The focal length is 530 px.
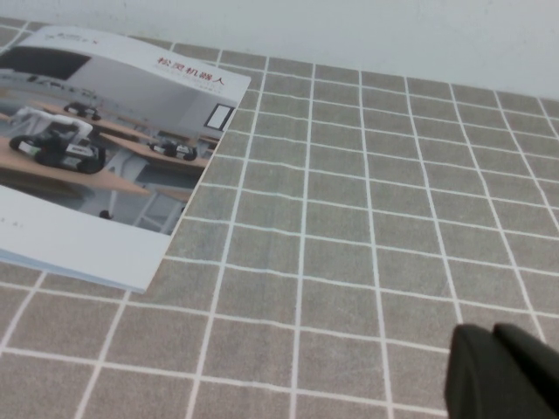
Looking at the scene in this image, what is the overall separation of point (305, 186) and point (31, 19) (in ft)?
1.157

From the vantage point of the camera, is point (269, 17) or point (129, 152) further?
point (269, 17)

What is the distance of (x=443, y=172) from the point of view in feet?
1.438

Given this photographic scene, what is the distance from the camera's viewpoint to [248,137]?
434 mm

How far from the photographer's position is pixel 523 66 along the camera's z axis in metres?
0.555

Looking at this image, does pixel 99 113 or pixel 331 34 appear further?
pixel 331 34

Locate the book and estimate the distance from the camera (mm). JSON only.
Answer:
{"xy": [104, 157], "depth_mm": 375}

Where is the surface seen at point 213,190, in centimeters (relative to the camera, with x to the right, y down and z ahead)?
(-4.6, -2.2, 37.5)

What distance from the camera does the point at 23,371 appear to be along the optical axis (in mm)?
251

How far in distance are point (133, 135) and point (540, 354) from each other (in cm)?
35.3

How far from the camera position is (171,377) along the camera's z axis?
0.260 m

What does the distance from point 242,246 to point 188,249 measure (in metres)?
0.034

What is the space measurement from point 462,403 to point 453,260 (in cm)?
26.5

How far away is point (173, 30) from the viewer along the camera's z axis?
0.548 metres

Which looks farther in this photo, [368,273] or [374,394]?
[368,273]

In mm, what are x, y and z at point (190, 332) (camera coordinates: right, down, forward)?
(-46, 59, 282)

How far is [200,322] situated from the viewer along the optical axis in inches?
11.30

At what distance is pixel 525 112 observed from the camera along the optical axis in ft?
1.781
